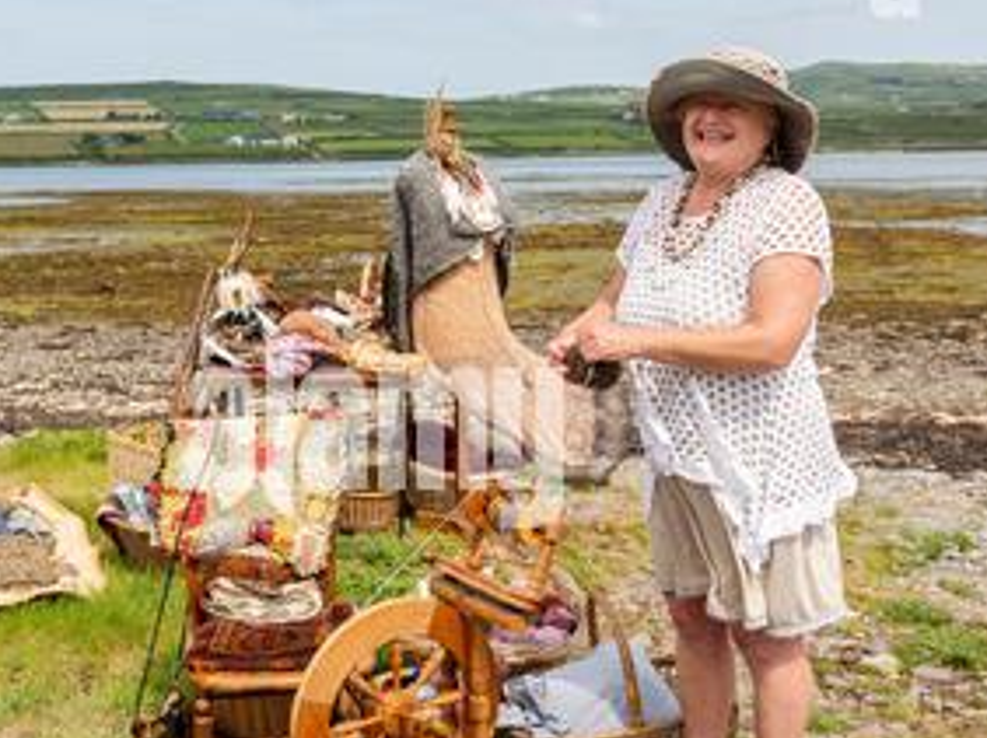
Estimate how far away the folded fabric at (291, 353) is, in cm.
823.4
